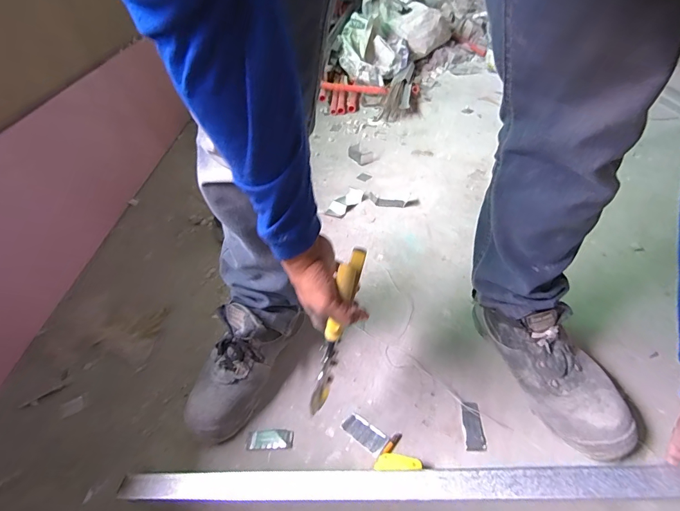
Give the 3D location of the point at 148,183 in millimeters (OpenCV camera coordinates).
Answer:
(-574, -215, 1166)

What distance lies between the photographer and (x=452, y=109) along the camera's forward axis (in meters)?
1.387

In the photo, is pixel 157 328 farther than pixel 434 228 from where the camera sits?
No

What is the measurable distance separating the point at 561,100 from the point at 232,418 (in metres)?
0.579

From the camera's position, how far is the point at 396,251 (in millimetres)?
880

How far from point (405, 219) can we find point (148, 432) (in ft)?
2.263

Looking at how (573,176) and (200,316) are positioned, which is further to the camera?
(200,316)

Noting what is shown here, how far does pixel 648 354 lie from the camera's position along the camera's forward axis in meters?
0.642

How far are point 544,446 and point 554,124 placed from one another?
43.5cm

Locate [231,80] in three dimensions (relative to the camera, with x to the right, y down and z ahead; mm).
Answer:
(-80, -129, 287)

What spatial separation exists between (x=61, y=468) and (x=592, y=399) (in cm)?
78.3

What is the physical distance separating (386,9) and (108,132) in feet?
4.303

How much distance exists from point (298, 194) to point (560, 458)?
502 mm

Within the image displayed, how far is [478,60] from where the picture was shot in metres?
1.756

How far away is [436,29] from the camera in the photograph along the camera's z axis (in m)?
1.648

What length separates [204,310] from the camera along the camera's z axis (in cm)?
79.3

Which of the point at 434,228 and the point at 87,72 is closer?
the point at 434,228

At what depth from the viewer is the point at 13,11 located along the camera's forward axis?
0.865m

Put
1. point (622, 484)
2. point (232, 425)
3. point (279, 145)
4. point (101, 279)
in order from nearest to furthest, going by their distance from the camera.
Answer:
point (279, 145), point (622, 484), point (232, 425), point (101, 279)

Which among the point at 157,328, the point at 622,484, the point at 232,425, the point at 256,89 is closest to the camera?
the point at 256,89

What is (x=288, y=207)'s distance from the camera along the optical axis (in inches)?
15.04

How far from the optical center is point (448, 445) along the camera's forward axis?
1.852 feet

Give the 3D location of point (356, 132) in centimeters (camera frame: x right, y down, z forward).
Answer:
(5.6, -41.8, 131.8)
